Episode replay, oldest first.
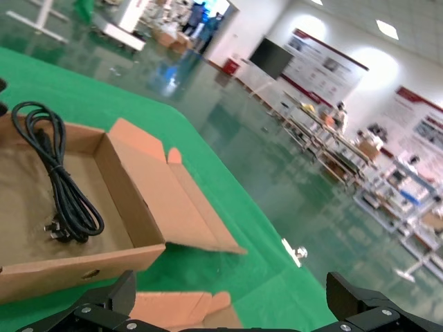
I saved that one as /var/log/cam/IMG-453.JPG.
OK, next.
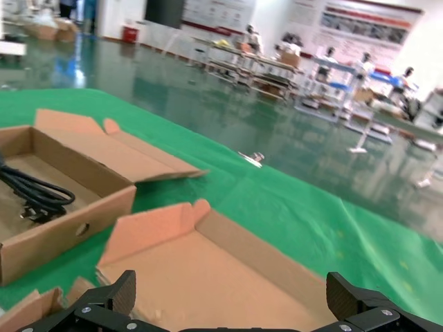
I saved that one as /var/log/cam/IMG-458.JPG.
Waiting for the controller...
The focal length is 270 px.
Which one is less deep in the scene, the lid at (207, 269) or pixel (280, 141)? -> the lid at (207, 269)
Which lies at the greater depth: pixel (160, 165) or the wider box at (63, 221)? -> pixel (160, 165)
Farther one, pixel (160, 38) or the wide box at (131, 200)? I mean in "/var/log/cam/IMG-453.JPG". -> pixel (160, 38)
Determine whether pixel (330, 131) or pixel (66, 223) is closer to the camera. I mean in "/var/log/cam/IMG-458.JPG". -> pixel (66, 223)
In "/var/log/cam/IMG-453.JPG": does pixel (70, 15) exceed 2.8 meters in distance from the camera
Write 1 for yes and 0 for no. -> 1
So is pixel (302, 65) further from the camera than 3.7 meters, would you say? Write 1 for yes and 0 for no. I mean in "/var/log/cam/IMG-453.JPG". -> 1
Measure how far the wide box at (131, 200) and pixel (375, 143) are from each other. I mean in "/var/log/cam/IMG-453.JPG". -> 4.55 meters
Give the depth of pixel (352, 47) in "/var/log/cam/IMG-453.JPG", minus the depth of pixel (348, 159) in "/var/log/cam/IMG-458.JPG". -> 2.27 meters
